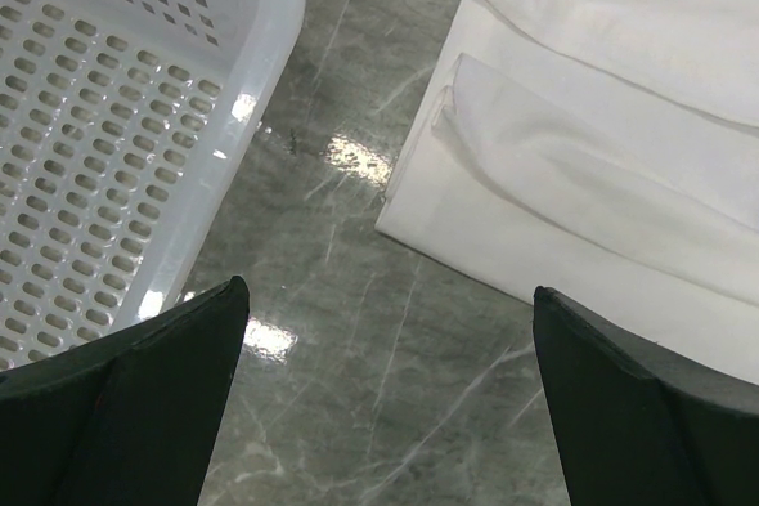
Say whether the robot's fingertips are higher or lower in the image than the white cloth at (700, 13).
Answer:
Lower.
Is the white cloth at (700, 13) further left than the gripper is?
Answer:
no
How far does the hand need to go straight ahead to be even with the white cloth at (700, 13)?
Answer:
Approximately 191 millimeters.
